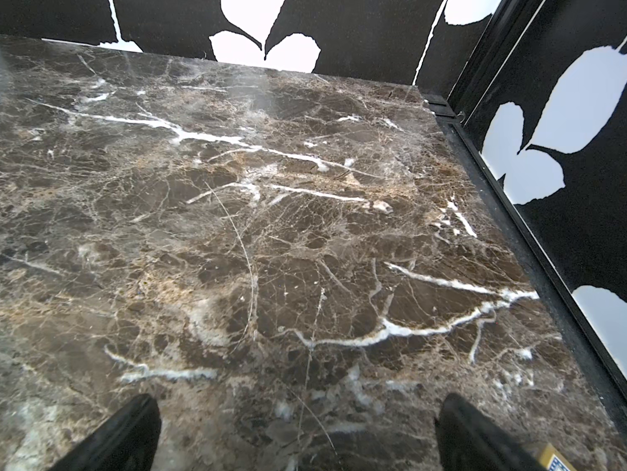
**Identify whichever of the spot at pixel [155, 422] and the spot at pixel [156, 38] lies farther from the camera.**
the spot at pixel [156, 38]

**I need to know which of the spot at pixel [290, 320] and the spot at pixel [330, 109] is farther from the camera.**
the spot at pixel [330, 109]

**Length of the straight line joining the spot at pixel [332, 350] and the spot at pixel [290, 320]?**
30 millimetres

**does the spot at pixel [336, 461] sit closer to the lens than the spot at pixel [332, 350] does
Reply YES or NO.**
YES

**From where this photo was taken, how far away is the spot at pixel [19, 411]?**
120 millimetres

**How long would a straight line from the spot at pixel [155, 422] to the spot at pixel [336, 461] be?**
92 millimetres

**how far away is the spot at pixel [156, 38] from the spot at pixel [19, 411]**
381 millimetres

